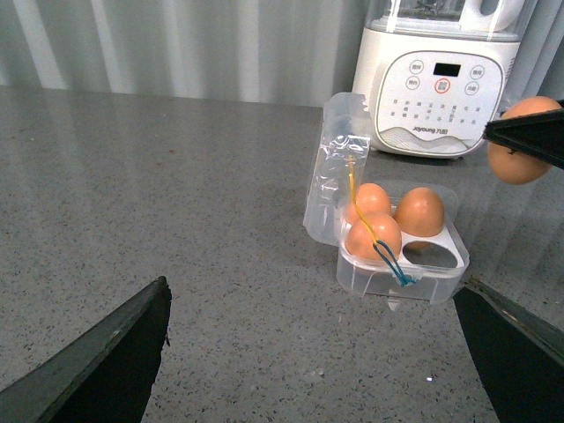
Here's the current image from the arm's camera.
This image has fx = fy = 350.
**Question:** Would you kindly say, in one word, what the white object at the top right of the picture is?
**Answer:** Blender

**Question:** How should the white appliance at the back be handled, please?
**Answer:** Hold it steadily by its base with a firm grip and keep it upright.

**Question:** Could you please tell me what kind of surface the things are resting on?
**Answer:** A dark grey speckled surface

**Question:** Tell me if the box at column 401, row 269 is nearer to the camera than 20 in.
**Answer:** yes

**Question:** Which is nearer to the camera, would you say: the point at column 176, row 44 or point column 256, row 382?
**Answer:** point column 256, row 382

